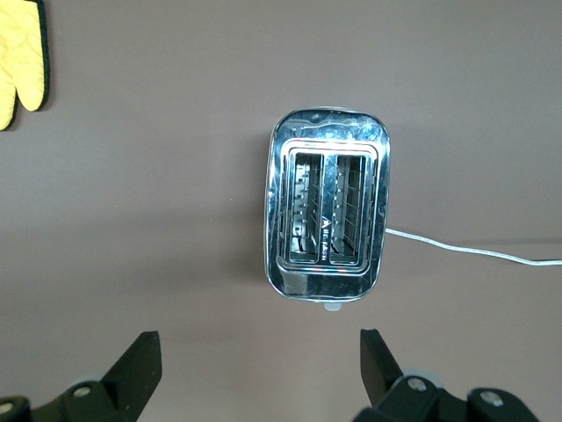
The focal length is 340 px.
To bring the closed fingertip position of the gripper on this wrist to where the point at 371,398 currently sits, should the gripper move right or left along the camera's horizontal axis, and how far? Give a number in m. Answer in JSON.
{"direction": "right", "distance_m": 0.047}

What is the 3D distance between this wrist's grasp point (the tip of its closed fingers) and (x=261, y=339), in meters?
0.513

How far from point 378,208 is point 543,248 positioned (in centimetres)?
40.9

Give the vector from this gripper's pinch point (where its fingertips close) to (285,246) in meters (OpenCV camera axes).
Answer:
(0.014, -0.016, 0.275)

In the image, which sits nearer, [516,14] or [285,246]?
[285,246]

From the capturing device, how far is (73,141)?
1.954ft

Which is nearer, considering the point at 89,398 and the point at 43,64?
the point at 89,398

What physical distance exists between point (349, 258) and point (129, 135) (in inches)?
17.03

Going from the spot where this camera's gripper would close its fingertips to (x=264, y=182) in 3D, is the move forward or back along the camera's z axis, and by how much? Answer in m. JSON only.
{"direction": "forward", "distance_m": 0.441}

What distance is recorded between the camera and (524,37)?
1.874ft

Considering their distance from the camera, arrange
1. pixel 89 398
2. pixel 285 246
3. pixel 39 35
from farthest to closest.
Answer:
pixel 39 35 > pixel 285 246 > pixel 89 398

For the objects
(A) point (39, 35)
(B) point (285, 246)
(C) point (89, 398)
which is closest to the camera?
(C) point (89, 398)

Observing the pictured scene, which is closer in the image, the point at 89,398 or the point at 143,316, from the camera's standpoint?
the point at 89,398

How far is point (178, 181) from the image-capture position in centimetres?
60.5

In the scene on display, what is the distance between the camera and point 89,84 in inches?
22.98

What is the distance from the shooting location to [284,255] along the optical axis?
1.440 ft

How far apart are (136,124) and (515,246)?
2.349ft

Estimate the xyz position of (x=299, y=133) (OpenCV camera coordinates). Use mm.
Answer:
(20, -97, 415)

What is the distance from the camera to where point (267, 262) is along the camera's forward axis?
441mm

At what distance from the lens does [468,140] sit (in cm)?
59.4

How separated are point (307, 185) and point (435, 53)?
0.324 meters

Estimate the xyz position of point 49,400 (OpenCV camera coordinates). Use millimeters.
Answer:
(-457, 367, 659)

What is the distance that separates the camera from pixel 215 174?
603 mm

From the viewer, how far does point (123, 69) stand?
58.1cm

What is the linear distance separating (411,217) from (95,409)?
1.938 feet

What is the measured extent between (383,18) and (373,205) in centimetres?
35.0

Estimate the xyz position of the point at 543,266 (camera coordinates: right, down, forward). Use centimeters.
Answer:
(48.0, 10.1, 62.2)
